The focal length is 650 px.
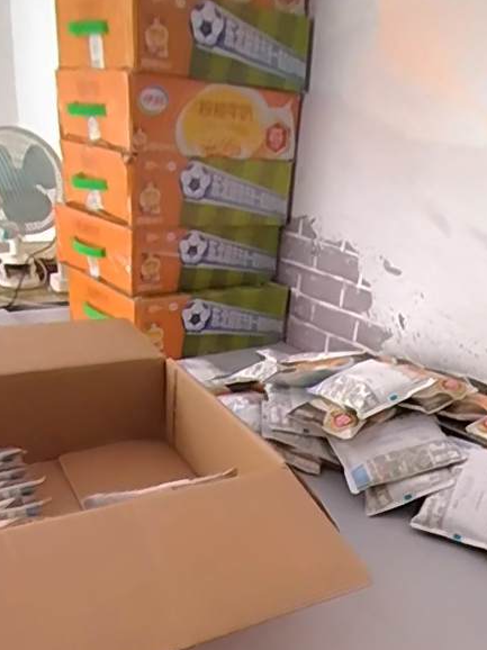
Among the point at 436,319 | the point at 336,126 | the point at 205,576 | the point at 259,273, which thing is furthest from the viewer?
the point at 259,273

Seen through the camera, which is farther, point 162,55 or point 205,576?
point 162,55

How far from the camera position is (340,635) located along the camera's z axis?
0.480 m

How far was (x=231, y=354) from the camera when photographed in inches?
46.38

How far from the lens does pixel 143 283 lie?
1067mm

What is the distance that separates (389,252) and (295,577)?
0.667 m

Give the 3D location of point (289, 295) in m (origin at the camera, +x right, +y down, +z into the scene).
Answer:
(0.086, -0.052, 1.203)

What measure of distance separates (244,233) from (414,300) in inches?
13.52

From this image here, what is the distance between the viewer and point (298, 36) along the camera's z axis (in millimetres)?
1038

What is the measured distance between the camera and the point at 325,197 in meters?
1.100

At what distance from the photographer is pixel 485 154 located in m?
0.838

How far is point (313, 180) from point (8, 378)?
63.2 cm

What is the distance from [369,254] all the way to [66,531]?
2.358ft

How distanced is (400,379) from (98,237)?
0.657m

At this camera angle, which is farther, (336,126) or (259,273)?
(259,273)

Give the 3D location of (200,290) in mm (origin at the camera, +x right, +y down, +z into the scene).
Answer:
(-72, -56, 1140)

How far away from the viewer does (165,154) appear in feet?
3.326

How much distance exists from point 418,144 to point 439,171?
2.20 inches

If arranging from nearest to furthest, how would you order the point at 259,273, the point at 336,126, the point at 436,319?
the point at 436,319 < the point at 336,126 < the point at 259,273

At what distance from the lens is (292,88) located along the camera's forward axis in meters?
1.081

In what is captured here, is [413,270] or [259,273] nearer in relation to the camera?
[413,270]

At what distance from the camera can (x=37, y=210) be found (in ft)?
5.172

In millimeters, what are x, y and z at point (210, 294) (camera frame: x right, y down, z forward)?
(-55, -51, 1142)
